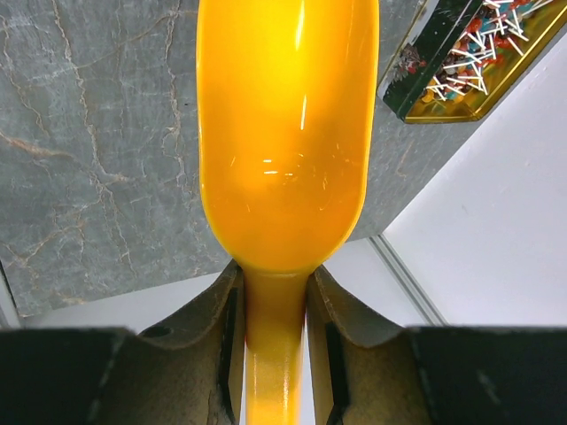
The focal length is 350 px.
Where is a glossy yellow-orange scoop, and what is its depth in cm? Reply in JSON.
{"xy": [286, 66], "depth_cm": 10.6}
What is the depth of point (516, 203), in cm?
61.3
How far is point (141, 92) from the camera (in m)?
0.28
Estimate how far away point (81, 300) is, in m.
0.47
